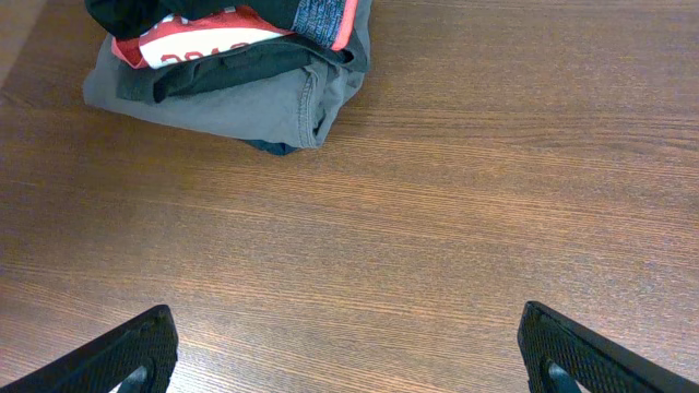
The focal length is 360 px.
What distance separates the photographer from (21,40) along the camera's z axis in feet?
1.58

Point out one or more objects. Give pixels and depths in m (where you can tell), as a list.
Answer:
- red shirt (202, 47): 0.298 m
- black trousers (143, 12)

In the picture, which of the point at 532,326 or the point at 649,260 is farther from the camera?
the point at 649,260

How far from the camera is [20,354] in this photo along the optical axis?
1.112ft

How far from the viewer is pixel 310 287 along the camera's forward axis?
1.058 ft

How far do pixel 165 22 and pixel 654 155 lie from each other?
0.45 metres

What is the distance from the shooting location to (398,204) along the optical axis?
1.108 ft

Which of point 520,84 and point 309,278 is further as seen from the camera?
point 520,84

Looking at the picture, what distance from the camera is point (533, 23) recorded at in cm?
38.7

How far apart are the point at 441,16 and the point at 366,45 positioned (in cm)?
10.5

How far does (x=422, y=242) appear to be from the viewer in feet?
1.06

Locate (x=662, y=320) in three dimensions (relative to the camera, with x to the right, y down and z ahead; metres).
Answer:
(0.246, 0.098, 0.278)

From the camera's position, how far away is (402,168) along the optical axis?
349mm

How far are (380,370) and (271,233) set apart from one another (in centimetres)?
15.8

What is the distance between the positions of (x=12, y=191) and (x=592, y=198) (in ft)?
2.00

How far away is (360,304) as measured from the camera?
312mm

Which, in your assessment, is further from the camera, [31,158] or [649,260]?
[31,158]

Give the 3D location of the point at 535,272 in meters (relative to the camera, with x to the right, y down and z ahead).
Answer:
(0.158, 0.064, 0.302)
